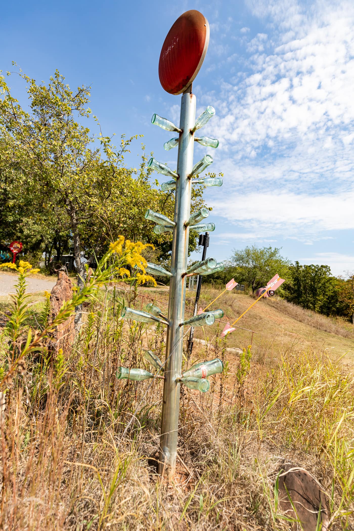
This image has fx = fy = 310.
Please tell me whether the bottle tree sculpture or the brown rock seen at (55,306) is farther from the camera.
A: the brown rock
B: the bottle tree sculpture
A: the brown rock
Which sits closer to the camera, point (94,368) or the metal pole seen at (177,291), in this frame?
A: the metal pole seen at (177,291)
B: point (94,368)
A: the metal pole seen at (177,291)
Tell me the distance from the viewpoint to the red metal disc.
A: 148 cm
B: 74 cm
A: 148 cm
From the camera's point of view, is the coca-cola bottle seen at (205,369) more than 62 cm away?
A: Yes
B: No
A: Yes
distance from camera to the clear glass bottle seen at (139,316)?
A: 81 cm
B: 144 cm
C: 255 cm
B: 144 cm
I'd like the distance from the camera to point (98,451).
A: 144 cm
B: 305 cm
A: 144 cm
